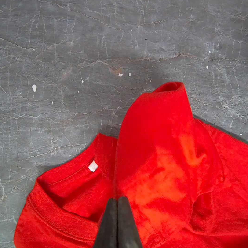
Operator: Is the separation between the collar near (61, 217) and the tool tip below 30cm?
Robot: Yes
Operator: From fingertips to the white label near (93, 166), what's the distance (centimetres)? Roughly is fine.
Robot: Approx. 13cm
